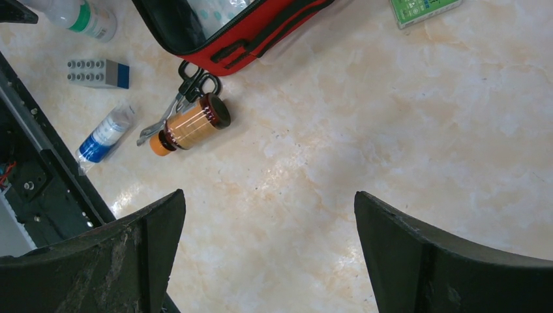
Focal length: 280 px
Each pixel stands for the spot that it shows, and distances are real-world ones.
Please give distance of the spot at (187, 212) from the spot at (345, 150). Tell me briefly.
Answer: About 8.6 in, straight-line.
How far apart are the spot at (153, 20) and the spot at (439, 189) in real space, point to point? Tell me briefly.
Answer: About 13.2 in.
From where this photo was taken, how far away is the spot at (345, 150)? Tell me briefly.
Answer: Roughly 12.3 in from the viewpoint.
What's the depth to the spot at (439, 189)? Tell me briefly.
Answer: About 11.3 in.
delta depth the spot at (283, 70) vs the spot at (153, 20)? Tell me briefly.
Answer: by 2.0 in
